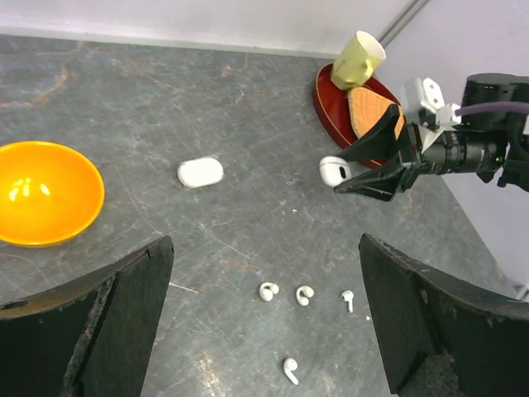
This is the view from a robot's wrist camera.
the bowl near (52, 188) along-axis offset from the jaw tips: 151 mm
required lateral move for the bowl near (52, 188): left
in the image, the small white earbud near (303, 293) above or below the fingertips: below
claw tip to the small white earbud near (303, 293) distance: 338 mm
